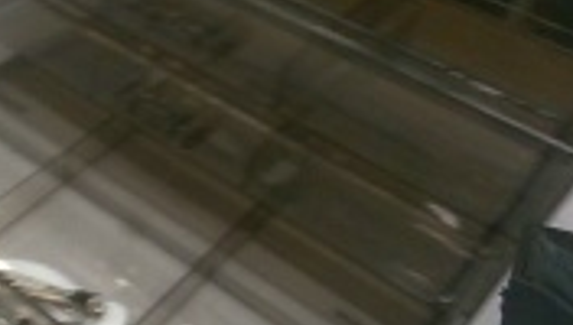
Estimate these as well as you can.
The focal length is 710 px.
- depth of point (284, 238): 0.285 metres
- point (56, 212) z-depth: 0.265 metres
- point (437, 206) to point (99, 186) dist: 0.135 metres
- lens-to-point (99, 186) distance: 0.281 metres
